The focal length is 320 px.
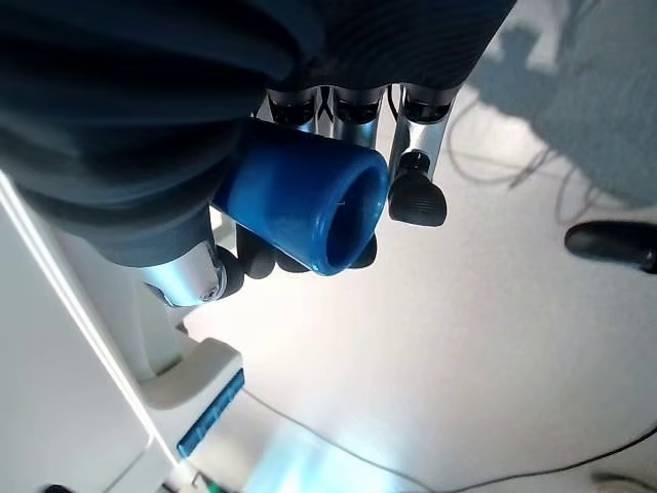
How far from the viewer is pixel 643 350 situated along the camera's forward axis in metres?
0.525

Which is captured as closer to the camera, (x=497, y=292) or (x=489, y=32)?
(x=489, y=32)

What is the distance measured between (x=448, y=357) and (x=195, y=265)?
0.755 m

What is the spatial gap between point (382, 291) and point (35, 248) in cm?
63.8

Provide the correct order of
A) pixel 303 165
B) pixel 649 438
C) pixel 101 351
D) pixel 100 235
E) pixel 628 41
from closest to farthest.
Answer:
pixel 100 235
pixel 303 165
pixel 101 351
pixel 628 41
pixel 649 438

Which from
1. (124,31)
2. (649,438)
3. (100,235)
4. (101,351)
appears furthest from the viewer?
(649,438)

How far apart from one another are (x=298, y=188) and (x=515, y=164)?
1.703 ft

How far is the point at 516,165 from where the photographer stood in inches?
19.14

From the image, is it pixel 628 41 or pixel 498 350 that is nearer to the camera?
pixel 628 41

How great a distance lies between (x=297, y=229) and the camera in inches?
3.50

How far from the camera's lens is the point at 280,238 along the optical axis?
94mm

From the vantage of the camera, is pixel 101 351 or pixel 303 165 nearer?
pixel 303 165

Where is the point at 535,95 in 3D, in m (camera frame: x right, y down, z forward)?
(0.298, -0.225, 0.434)

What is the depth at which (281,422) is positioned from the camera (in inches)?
49.30

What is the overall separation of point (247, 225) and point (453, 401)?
858 millimetres

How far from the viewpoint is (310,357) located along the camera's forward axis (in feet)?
3.293

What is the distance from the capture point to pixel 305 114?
0.388 ft

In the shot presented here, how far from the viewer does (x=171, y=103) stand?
1.94 inches

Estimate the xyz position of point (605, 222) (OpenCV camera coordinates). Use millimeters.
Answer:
(423, -59, 469)

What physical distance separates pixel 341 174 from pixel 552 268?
1.946 feet

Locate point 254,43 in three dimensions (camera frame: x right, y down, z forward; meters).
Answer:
(-0.010, -0.036, 0.054)

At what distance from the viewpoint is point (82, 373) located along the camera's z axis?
0.218 metres

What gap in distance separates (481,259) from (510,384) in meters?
0.304
